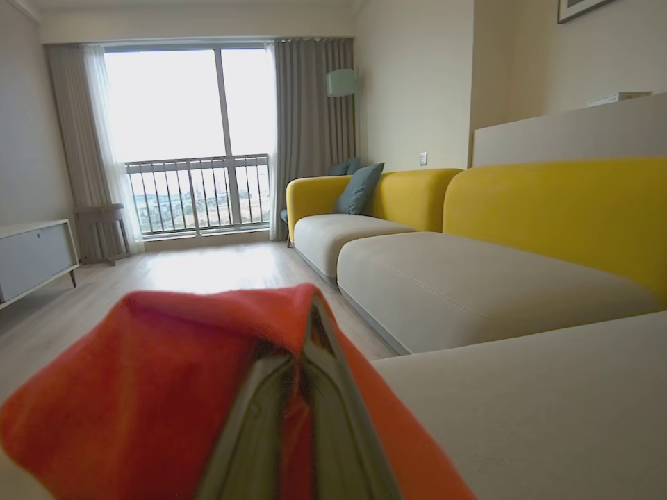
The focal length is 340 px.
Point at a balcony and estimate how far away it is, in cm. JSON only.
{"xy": [197, 190], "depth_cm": 396.7}
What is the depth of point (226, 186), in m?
4.02
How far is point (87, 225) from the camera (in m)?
3.29
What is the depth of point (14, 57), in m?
2.66
